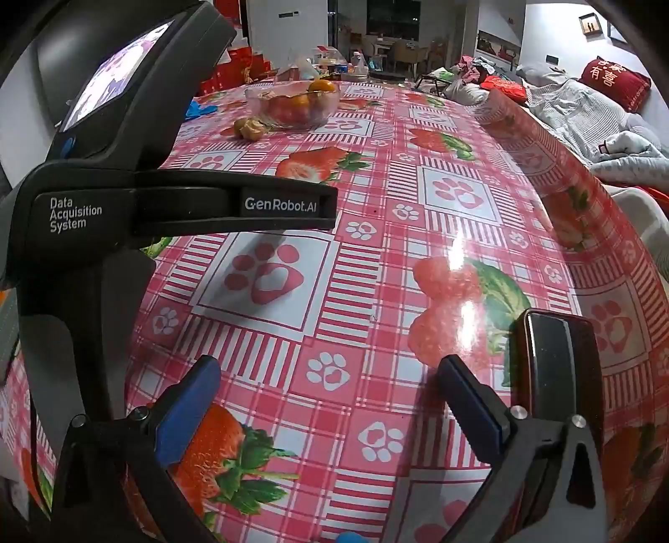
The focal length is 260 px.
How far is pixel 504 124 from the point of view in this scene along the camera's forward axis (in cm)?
29.8

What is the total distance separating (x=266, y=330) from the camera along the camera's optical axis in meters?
0.124

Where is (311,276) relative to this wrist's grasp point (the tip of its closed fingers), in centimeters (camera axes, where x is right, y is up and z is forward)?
(-1.0, 4.2, 1.4)

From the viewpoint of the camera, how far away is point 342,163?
0.218 m

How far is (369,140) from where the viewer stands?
0.252 metres

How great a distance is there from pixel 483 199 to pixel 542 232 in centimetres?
6.7

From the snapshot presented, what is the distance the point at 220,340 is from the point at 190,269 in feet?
0.191

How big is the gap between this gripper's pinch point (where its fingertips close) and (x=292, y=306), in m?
0.032

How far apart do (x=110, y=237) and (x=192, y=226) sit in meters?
0.025

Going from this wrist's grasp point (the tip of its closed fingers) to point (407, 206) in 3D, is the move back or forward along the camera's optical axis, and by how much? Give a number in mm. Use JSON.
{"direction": "forward", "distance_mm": 53}

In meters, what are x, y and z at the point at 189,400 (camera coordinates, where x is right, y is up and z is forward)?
(-0.049, -0.041, 0.075)

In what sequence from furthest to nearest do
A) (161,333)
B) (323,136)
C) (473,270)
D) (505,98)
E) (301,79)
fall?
(301,79), (505,98), (323,136), (473,270), (161,333)

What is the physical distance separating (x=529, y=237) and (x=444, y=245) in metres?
0.095

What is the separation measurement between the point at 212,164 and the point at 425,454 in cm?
29.7

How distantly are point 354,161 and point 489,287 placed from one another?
16.3 cm

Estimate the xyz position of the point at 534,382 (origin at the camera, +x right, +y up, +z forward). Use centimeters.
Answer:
(10.2, -4.8, 9.0)

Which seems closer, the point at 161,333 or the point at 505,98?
the point at 161,333

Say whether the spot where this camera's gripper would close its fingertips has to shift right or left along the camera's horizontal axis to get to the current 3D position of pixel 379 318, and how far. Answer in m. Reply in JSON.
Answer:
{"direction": "right", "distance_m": 0.025}

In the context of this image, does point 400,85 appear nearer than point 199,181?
No

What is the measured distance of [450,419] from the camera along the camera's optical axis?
96 mm

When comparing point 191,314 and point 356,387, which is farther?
point 191,314

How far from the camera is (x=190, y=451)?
0.086 meters

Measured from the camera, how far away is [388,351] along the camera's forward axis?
0.117 metres

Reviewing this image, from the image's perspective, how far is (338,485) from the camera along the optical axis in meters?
0.082

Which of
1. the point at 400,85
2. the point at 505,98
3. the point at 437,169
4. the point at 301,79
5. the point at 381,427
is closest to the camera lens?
the point at 381,427

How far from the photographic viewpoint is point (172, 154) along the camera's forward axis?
0.864 feet

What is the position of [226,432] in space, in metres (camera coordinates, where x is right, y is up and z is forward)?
(-0.045, -0.065, 0.094)
